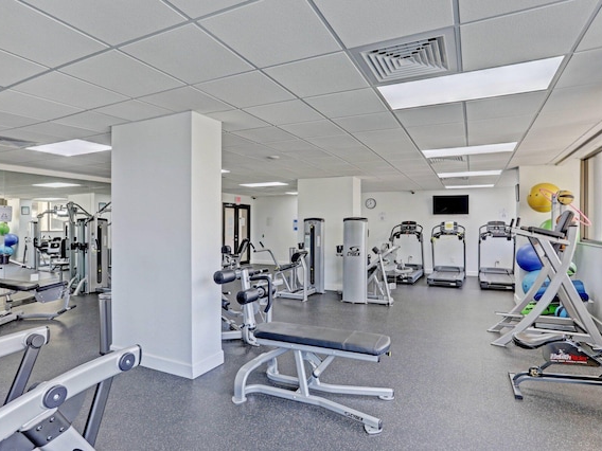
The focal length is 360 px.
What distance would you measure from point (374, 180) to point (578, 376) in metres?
5.48

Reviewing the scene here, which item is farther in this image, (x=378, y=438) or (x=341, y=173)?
(x=341, y=173)

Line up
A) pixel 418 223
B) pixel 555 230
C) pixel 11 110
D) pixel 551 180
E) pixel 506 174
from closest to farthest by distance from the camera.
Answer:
1. pixel 11 110
2. pixel 555 230
3. pixel 551 180
4. pixel 506 174
5. pixel 418 223

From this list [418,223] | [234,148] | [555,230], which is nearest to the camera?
[555,230]

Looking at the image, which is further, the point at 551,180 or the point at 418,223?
the point at 418,223

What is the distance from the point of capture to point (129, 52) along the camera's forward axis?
6.84 ft

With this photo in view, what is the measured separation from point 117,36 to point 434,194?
30.8 feet

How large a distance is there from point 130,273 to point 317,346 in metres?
2.09

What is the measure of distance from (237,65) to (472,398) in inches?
118

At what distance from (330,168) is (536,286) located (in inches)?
138

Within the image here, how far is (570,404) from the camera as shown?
2701 millimetres

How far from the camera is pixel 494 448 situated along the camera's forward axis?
2186mm

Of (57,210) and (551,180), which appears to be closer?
(551,180)

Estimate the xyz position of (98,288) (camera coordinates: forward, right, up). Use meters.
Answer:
(6.85, -3.84, -1.19)

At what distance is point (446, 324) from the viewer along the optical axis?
488 centimetres

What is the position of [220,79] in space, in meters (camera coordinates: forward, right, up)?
(2.48, -0.55, 1.00)

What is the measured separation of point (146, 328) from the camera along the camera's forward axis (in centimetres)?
346

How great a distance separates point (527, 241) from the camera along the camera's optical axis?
5.74 m

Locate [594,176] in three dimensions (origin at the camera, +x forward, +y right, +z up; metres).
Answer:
(5.03, 4.19, 0.70)

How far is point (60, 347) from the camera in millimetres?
4000

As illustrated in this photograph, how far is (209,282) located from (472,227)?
8.35 meters

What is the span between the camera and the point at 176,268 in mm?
3268

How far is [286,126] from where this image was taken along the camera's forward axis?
11.8ft
